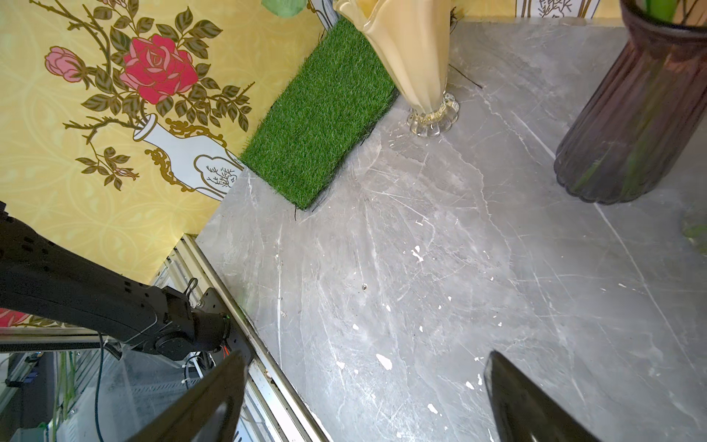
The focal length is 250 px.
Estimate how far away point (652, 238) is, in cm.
27.6
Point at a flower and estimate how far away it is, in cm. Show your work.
Position in the image: (160, 74)
Endpoints: (139, 93), (175, 46)
Apparent size = sqrt((175 - 139)^2 + (93 - 46)^2) = 59 px
Physical size ≈ 11.3 cm
Distance from the camera = focal length * physical size / apparent size = 250 * 11.3 / 59 = 47.9 cm
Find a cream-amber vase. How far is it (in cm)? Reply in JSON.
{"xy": [403, 26], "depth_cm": 26.4}
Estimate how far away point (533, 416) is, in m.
0.068
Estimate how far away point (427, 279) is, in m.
0.362
